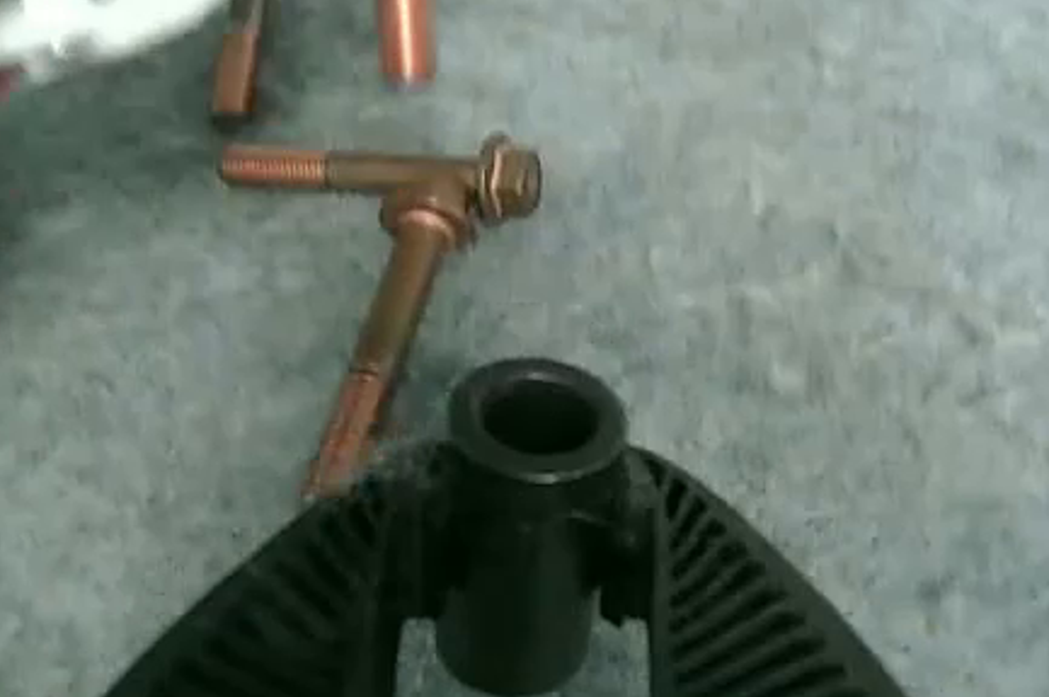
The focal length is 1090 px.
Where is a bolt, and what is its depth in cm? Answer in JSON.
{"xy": [500, 180], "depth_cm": 22.9}
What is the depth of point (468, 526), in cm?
11.6
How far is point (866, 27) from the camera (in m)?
0.27
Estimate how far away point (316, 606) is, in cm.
9.8
